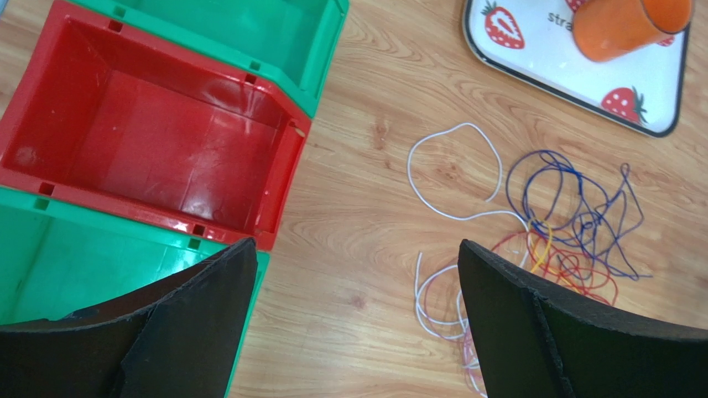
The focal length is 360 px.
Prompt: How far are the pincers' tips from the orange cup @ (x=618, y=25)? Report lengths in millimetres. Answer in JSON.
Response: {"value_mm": 450}

